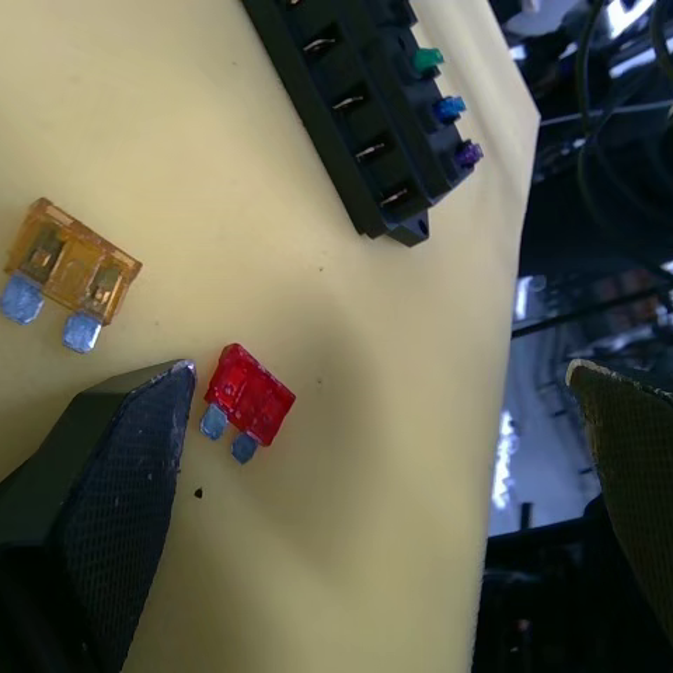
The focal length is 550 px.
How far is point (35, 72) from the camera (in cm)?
9.7
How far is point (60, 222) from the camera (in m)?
0.087
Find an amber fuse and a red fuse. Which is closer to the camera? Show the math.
Amber fuse: pixel (69, 267), depth ≈ 8.7 cm
Red fuse: pixel (247, 398), depth ≈ 10.8 cm
Depths: 8.7 < 10.8
Closer to the camera: amber fuse
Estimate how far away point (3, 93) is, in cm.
9.1
